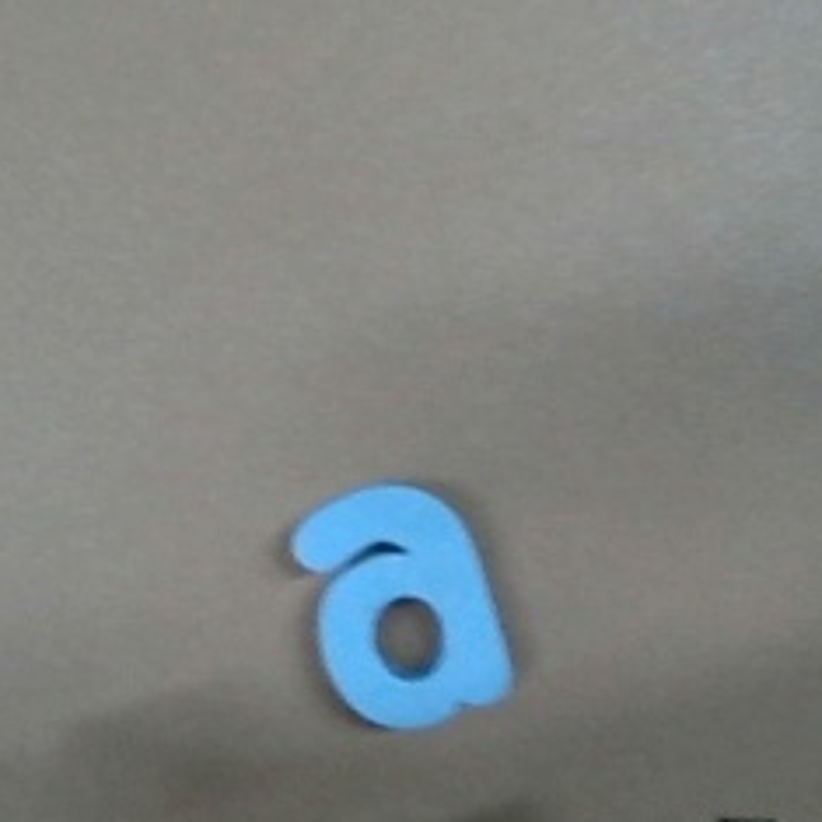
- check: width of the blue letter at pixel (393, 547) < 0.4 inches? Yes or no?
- no
